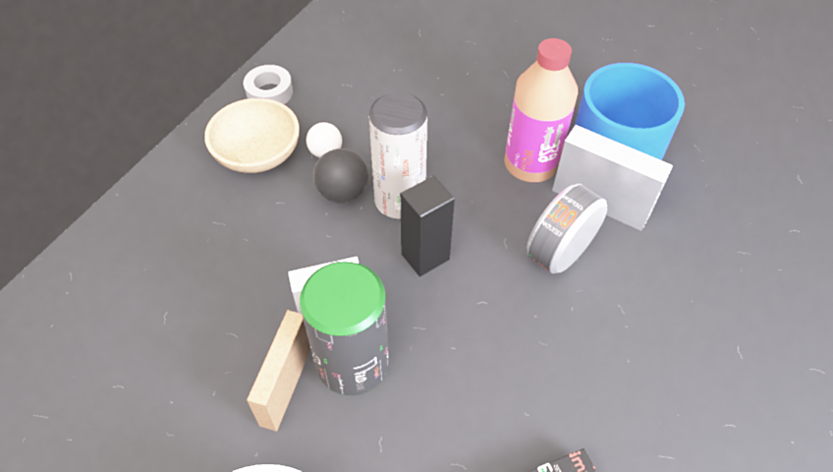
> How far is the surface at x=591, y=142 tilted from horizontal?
Roughly 0 deg.
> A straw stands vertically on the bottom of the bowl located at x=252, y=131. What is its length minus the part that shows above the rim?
Roughly 31 mm.
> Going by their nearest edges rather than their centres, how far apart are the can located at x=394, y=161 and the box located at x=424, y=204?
Roughly 31 mm.
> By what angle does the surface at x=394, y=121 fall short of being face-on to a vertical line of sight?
Roughly 0 deg.
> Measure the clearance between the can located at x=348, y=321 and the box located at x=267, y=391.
Roughly 8 mm.
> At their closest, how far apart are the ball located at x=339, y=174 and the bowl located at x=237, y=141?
Roughly 35 mm.
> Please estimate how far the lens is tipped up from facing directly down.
Roughly 35 deg.
